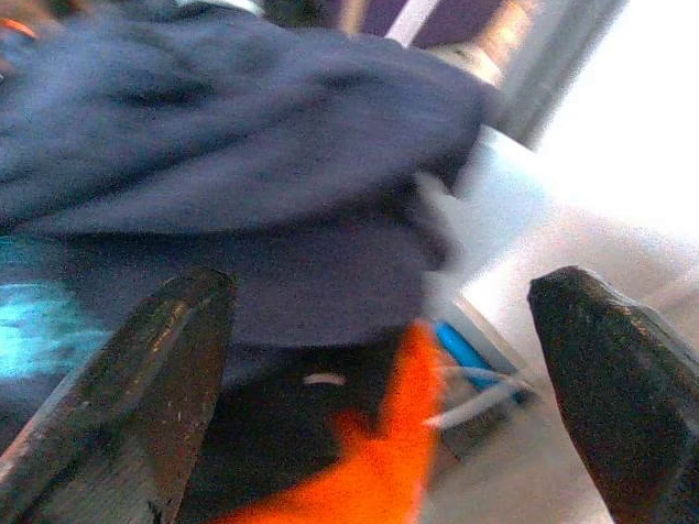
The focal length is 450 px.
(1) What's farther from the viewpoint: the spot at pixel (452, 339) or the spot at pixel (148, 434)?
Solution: spot at pixel (452, 339)
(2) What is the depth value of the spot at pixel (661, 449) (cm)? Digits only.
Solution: 6.2
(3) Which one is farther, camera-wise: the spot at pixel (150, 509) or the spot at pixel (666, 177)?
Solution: spot at pixel (666, 177)
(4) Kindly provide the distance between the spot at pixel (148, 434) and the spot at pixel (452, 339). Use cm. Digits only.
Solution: 85.8
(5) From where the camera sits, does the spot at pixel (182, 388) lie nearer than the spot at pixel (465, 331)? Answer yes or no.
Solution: Yes.
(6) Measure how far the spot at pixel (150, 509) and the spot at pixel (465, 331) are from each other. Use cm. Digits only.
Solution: 86.1
